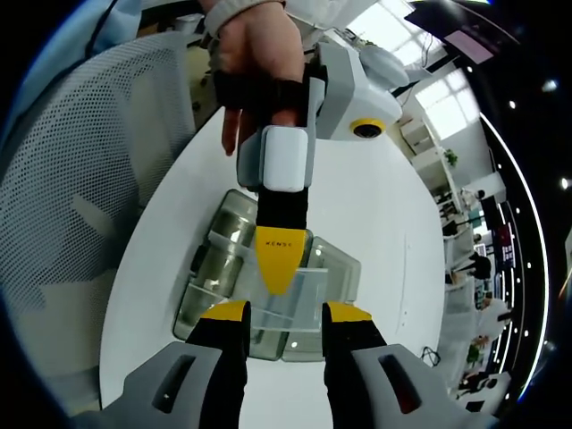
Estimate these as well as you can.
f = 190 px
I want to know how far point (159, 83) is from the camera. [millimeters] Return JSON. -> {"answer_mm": 132}
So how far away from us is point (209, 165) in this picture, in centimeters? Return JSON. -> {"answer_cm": 23.3}
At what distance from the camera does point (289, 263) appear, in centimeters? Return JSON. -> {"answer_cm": 10.5}
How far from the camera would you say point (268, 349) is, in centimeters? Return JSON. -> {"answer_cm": 17.1}
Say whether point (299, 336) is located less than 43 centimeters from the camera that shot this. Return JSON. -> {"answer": true}
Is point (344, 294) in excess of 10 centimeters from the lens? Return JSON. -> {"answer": true}
